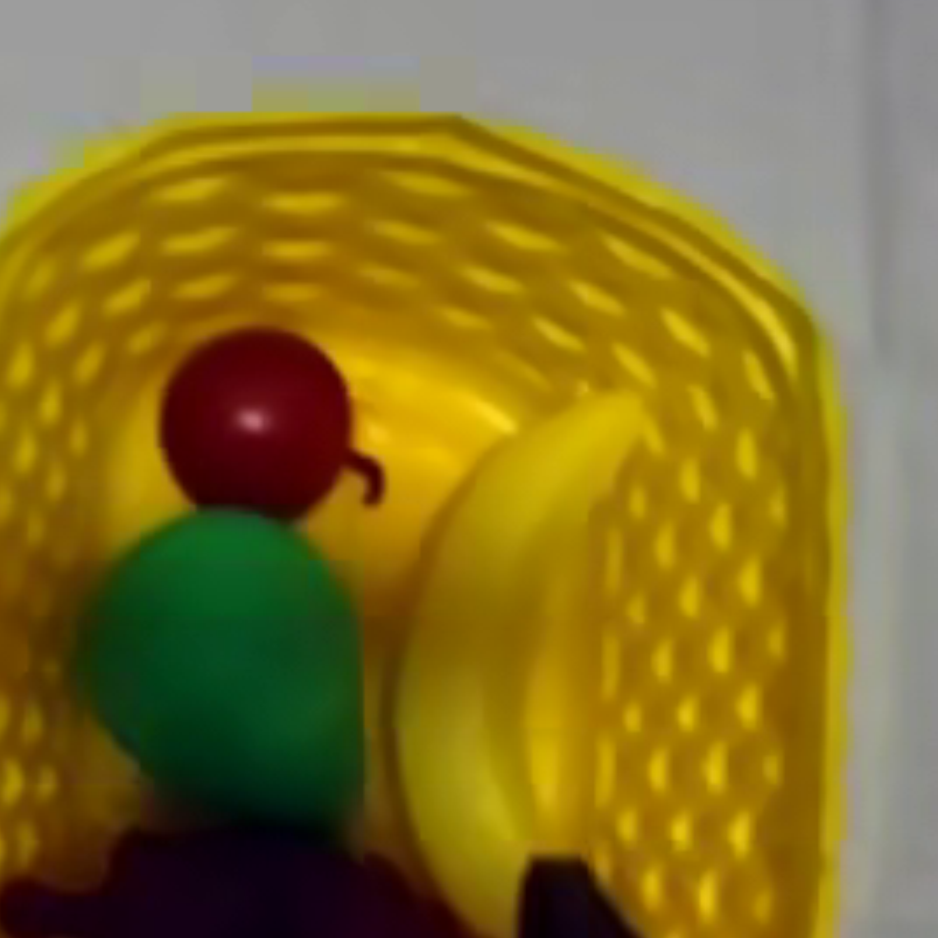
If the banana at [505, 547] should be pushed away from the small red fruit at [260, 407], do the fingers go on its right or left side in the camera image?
left
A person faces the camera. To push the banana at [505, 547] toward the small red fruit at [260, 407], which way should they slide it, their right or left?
right
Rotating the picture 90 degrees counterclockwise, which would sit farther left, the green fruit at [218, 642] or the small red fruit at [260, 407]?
the small red fruit
